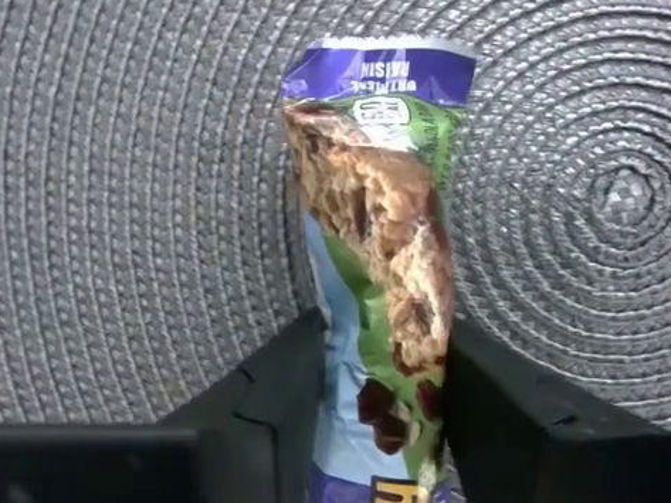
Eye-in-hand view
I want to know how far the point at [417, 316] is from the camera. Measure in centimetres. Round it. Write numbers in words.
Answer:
eight centimetres
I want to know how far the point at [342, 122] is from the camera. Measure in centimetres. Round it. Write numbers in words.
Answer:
nine centimetres
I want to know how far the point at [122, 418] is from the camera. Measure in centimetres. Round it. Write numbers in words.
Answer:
twelve centimetres
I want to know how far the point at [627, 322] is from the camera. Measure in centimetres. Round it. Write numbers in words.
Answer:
eleven centimetres
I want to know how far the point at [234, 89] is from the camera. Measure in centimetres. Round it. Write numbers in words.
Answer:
eleven centimetres
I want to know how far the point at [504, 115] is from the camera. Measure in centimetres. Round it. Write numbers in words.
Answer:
eleven centimetres
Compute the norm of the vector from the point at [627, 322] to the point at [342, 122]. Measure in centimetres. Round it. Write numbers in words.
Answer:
nine centimetres
